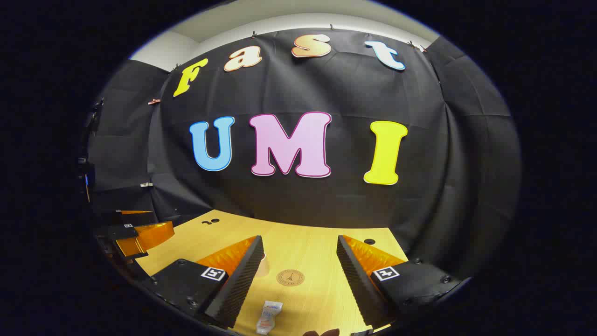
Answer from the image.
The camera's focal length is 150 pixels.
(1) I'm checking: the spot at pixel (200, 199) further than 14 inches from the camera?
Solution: Yes
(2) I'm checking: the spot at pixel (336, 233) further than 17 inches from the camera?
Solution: Yes
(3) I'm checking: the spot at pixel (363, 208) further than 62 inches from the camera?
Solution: No
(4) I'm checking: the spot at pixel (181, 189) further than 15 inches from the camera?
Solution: Yes
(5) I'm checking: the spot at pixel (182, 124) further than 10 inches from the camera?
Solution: Yes
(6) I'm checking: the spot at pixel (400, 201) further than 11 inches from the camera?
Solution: Yes
